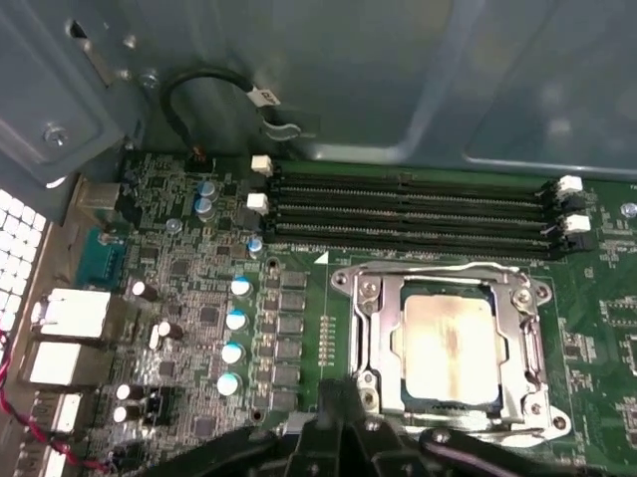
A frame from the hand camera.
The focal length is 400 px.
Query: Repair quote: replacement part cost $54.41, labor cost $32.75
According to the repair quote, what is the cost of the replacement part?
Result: $54.41
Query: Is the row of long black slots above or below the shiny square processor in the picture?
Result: Above
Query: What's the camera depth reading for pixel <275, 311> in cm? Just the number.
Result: 17.6
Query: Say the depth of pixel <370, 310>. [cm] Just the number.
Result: 17.5
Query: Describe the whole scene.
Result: The inside of a metal computer case is shown, with a green circuit board covered in electronic components. A shiny square processor sits in a metal frame on the right, with long black slots above it. Dark gripper parts reach in from the bottom edge.
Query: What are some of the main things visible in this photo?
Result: Circuit board, processor, memory slots, capacitors, wires, metal case, gripper
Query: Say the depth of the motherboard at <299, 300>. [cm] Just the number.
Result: 17.3
